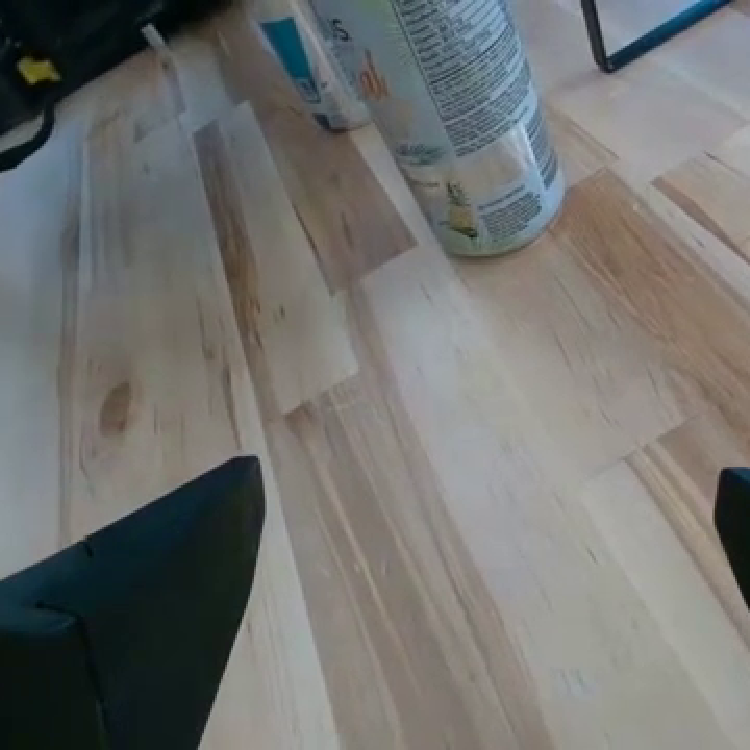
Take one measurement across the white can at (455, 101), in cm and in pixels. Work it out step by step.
Actual size ≈ 5.4 cm
Edges: (384, 140), (527, 64)
Apparent size = √((527 − 384)² + (140 − 64)²) = 162 px
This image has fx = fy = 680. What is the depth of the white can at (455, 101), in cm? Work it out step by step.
Depth = focal length × actual size / apparent size = 680 × 5.4 / 162 = 22.7 cm
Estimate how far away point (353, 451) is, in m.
0.236
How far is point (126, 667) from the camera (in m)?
0.063
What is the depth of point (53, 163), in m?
0.516
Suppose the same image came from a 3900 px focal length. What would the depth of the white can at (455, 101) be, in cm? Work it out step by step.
Depth = focal length × actual size / apparent size = 3900 × 5.4 / 162 = 130.0 cm
